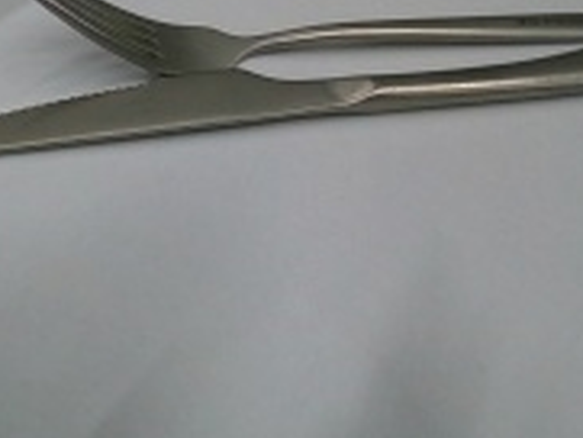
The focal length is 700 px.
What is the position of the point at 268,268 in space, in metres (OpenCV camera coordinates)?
(-0.005, 0.011, 0.158)

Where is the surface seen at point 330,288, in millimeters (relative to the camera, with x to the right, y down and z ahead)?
(8, 15, 159)

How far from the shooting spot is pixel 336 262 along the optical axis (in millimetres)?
164

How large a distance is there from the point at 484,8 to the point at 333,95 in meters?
0.085

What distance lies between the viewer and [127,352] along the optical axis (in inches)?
5.45

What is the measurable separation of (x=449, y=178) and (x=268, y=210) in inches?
2.04

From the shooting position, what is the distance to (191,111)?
181mm

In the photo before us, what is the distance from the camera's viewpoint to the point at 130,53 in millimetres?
184

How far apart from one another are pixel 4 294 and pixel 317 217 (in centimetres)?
7.4

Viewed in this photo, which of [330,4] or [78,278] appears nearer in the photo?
[78,278]

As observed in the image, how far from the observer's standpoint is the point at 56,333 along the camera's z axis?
138 millimetres

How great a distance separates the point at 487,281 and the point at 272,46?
9.1 centimetres

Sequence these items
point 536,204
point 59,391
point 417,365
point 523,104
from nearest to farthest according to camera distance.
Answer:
point 59,391 → point 417,365 → point 536,204 → point 523,104

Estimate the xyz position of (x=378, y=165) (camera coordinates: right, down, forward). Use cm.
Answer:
(2.2, -1.4, 18.6)

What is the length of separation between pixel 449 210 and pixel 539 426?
2.19 inches

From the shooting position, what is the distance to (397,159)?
0.189m

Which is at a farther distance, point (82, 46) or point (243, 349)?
point (82, 46)

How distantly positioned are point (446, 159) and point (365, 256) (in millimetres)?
44

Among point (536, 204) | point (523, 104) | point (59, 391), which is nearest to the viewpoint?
point (59, 391)

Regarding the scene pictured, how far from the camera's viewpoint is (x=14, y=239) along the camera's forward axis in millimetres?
149

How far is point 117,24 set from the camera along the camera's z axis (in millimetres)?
185

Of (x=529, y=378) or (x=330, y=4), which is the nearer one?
(x=529, y=378)

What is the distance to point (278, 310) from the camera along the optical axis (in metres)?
0.152
